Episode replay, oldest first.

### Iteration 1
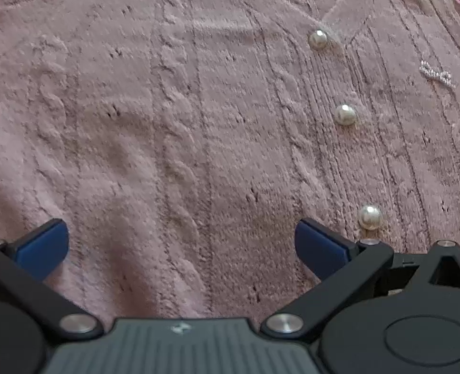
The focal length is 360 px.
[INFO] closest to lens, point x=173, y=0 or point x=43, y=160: point x=43, y=160
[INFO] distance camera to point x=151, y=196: 6.7 inches
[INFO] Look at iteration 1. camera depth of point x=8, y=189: 6.0 inches

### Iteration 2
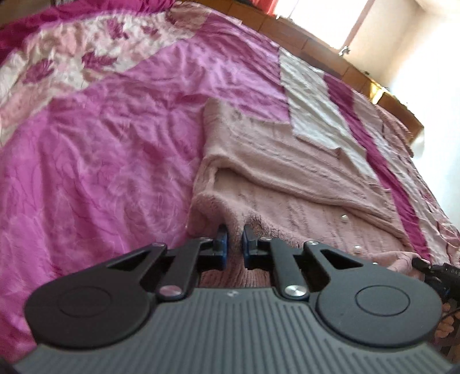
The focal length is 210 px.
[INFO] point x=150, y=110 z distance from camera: 12.1 inches
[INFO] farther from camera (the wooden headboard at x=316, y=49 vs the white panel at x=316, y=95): the wooden headboard
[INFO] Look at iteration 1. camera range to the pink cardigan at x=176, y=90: 7.9 inches
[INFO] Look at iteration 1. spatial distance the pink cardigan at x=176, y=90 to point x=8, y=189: 4.3 inches
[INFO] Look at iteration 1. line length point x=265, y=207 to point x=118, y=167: 3.0 inches
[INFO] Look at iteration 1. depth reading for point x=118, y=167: 6.9 inches
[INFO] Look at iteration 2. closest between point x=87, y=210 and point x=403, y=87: point x=87, y=210
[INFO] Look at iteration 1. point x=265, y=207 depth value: 7.0 inches
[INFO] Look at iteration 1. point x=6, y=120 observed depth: 6.6 inches
